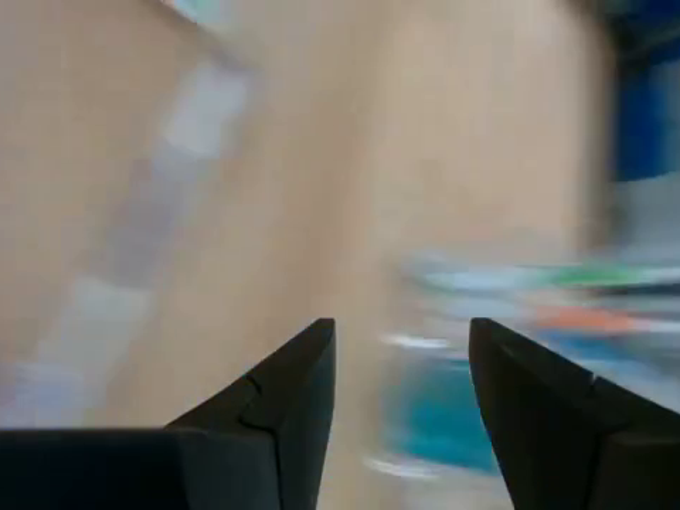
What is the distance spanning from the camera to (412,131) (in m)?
0.30

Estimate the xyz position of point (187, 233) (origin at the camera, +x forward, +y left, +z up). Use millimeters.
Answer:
(199, 65, 9)

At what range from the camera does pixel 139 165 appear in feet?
0.62

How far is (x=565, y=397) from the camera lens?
0.07 metres

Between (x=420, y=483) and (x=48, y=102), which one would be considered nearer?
(x=48, y=102)

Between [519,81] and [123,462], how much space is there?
43.3 centimetres

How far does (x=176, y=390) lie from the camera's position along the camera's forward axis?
19.0 cm

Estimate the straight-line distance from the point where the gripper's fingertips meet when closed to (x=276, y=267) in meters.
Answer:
0.13

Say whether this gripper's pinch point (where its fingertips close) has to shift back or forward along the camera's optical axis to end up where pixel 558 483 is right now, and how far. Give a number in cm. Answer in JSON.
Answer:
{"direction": "back", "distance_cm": 4.3}

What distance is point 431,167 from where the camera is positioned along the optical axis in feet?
1.01

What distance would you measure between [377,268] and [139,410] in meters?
0.14

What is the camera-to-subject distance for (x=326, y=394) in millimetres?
88

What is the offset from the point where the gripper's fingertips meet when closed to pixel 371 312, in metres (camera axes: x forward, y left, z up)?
(0.153, -0.004, -0.014)

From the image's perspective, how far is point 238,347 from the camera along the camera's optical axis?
20.9cm

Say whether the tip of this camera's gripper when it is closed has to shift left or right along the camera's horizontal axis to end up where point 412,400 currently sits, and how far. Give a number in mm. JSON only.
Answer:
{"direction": "right", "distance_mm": 30}

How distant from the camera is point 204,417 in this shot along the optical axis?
61 mm

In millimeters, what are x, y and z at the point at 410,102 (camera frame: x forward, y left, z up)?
(299, -46, 101)

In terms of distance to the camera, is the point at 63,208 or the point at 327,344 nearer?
the point at 327,344

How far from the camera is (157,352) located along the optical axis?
18.7 centimetres

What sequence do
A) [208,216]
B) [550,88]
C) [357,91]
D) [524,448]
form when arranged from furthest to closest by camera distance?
[550,88], [357,91], [208,216], [524,448]

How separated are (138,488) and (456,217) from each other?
0.30m

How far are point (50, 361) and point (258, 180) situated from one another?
0.373ft

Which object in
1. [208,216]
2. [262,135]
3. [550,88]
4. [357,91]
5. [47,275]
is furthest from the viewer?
[550,88]

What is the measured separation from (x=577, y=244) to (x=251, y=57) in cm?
36.1

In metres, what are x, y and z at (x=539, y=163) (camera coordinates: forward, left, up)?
(0.405, -0.180, 0.083)

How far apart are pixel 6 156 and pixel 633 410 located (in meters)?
0.19

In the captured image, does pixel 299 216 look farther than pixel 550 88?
No
